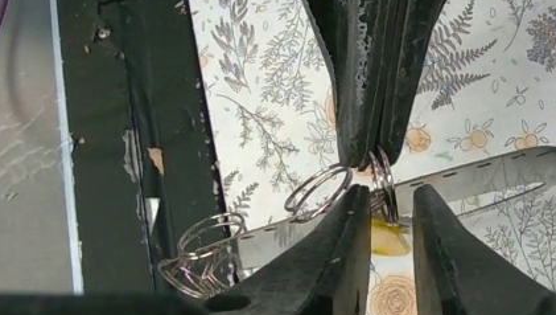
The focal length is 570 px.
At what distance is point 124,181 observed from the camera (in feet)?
1.599

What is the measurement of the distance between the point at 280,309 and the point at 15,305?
4.0cm

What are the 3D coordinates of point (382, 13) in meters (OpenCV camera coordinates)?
(0.025, -0.034, 0.133)

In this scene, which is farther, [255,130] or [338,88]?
[255,130]

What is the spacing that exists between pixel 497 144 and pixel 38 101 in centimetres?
39.2

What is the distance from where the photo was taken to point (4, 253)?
0.515 metres

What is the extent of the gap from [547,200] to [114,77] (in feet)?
1.198

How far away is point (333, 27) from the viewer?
0.168 m

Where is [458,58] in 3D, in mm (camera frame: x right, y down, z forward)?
(135, -74, 409)

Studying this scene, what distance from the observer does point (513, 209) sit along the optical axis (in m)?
0.371

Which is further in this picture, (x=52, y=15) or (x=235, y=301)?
(x=52, y=15)

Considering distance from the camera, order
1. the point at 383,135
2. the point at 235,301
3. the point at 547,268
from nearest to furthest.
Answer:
the point at 235,301 < the point at 383,135 < the point at 547,268

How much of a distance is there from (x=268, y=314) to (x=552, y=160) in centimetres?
34.6

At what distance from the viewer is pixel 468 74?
403mm

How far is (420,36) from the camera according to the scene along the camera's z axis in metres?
0.134

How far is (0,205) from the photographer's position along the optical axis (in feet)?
1.734

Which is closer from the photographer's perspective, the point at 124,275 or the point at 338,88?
the point at 338,88

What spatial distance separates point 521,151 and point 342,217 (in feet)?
0.978

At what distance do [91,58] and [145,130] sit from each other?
3.53 inches

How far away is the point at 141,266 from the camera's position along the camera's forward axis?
1.522 ft

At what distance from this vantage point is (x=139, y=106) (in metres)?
0.502

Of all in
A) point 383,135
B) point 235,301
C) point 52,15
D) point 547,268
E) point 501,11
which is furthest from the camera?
point 52,15

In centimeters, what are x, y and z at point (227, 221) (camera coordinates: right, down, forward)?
(-3.5, 4.8, 44.9)
